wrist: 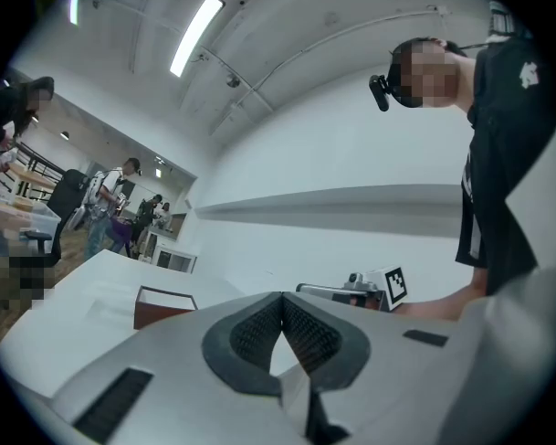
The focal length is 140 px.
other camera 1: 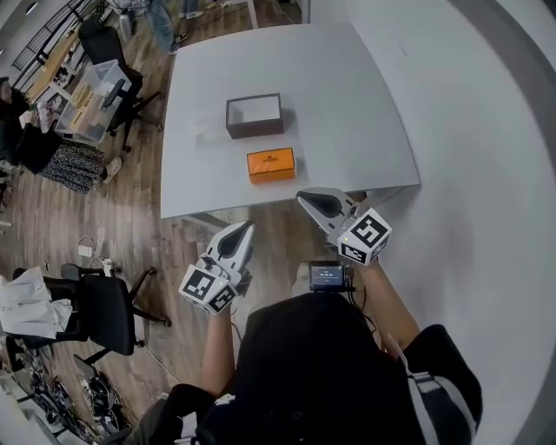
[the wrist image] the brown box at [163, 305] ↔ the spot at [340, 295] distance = 19.8 inches
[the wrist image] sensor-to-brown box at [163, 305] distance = 12.8 inches
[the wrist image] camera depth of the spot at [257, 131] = 72.3 inches
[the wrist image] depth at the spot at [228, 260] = 51.4 inches
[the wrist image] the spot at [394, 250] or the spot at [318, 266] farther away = The spot at [318, 266]
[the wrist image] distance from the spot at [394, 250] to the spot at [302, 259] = 19.2 inches
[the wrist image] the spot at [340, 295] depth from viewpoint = 7.5 inches
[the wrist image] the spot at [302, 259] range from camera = 31.7 inches
